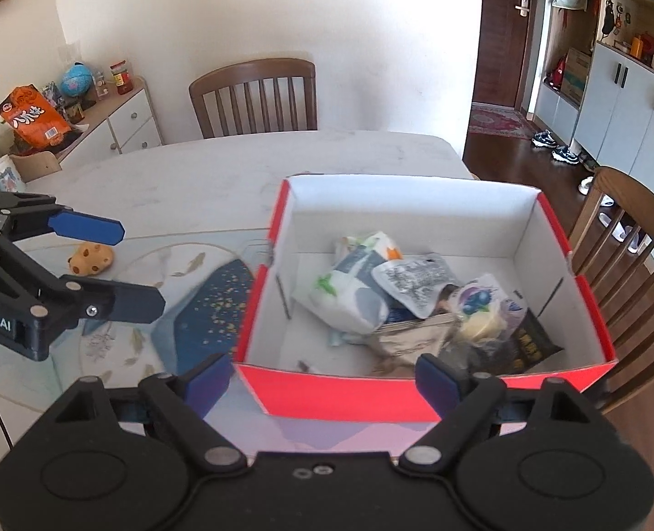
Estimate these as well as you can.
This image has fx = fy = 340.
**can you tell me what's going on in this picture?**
black robot grippers are at a dining table with an open red and white box holding a pile of small packets, with wooden chairs and cabinets around the room.

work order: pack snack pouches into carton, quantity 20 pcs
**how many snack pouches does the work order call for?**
20 pcs

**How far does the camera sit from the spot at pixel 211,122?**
I'd say 114.3 cm.

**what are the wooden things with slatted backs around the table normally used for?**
they're chairs, used for sitting on.

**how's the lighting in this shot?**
it's bright and even, with the pale wall looking a bit washed out.

